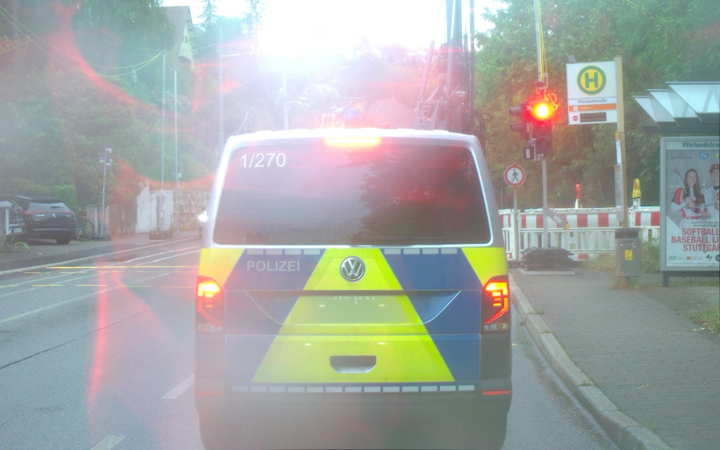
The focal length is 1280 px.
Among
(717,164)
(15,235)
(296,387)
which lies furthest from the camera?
(15,235)

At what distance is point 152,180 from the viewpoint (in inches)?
1830

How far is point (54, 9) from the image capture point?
4511cm

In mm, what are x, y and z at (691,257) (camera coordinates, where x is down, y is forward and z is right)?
(548, 19014, 4941)

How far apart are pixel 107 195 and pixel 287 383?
1429 inches

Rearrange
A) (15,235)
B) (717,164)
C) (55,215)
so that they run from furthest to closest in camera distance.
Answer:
1. (55,215)
2. (15,235)
3. (717,164)

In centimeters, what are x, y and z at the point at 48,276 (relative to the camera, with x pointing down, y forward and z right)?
(103, 2368, -571)

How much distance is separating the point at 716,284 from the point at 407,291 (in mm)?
13352

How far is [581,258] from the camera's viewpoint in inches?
943

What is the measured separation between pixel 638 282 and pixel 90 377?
10075 millimetres

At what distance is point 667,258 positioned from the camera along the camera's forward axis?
22.3 meters

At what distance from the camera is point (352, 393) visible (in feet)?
23.0

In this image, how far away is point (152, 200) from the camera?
47082mm

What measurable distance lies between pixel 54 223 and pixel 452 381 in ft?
101

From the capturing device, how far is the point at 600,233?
24.0m

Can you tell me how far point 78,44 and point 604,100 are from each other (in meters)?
32.7

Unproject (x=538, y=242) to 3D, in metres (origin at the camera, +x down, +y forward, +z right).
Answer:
(0.44, 26.32, 3.70)

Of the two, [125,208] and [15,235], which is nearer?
[15,235]

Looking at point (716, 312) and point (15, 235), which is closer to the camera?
point (716, 312)

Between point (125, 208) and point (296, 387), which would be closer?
point (296, 387)

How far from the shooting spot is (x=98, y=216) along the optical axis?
1575 inches

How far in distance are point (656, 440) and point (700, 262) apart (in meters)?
11.8

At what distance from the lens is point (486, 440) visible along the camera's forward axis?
23.9ft
